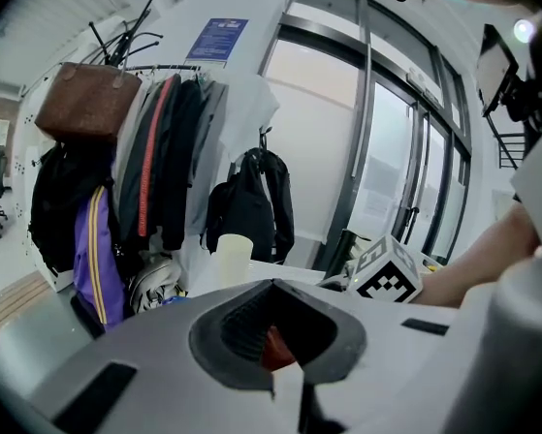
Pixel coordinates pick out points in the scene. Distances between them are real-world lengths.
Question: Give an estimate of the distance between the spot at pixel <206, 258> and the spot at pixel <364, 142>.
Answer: 156.6 centimeters

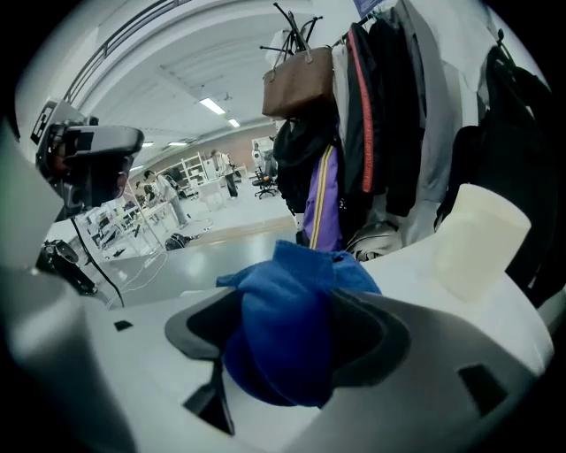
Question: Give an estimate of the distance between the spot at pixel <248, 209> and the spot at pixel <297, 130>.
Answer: 271.7 centimeters

